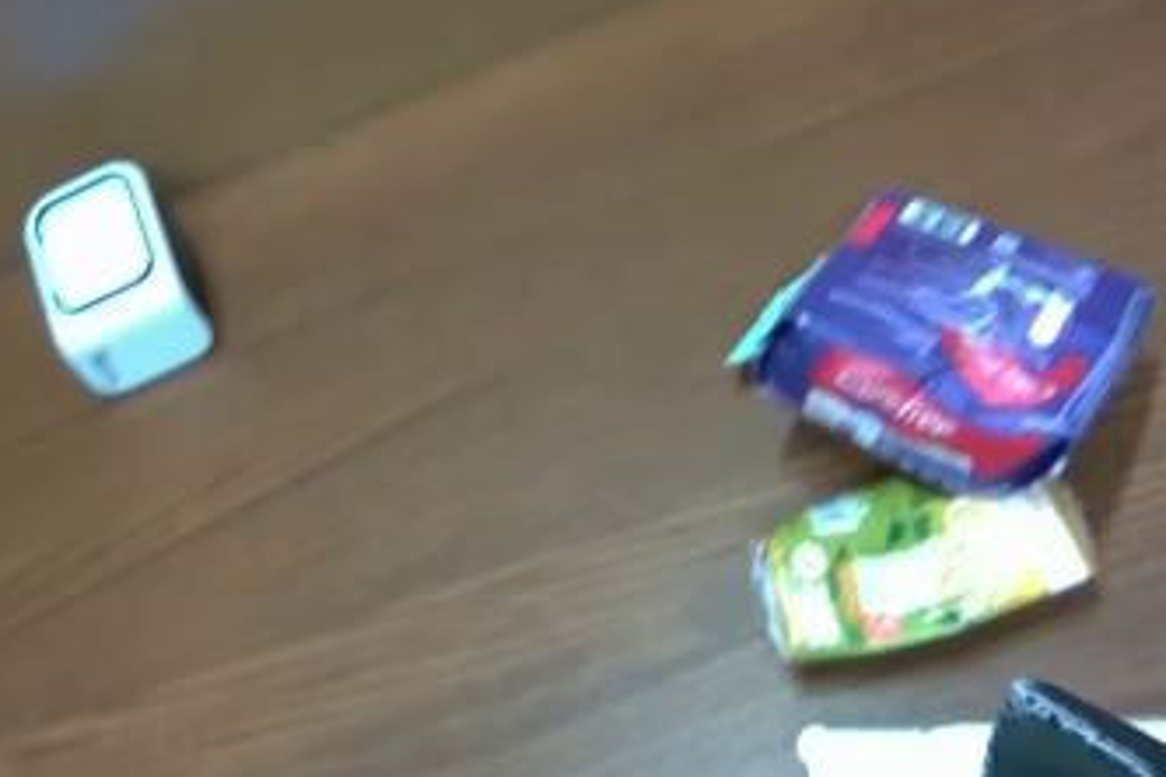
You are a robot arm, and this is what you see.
Could you tell me the width of the purple packet at (947, 344) in inches?
5.0 inches.
How far does the purple packet at (947, 344) lie from the point of view of this shot in inches?
18.6 inches.
